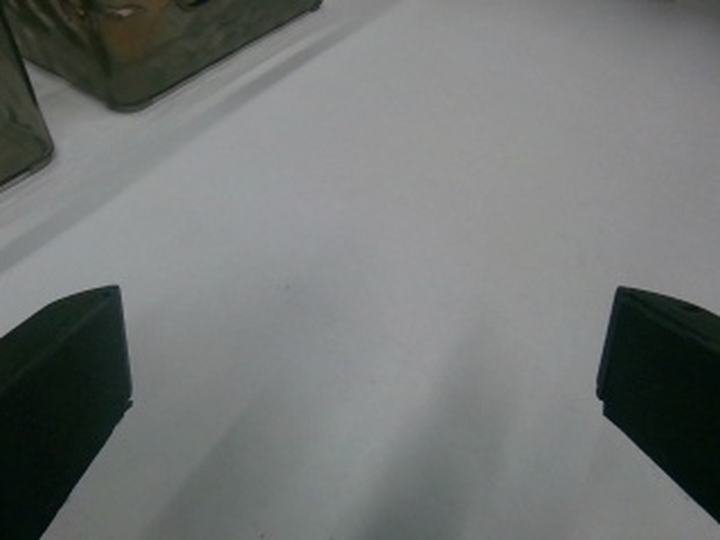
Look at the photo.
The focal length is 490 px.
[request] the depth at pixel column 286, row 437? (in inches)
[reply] 5 inches
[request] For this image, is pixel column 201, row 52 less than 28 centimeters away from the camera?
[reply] Yes
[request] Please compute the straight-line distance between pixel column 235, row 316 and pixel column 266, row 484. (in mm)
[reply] 50 millimeters
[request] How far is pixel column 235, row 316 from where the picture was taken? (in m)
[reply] 0.14 meters
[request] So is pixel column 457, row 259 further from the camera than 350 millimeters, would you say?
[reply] No
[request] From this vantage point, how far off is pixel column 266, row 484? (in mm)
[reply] 117 millimeters
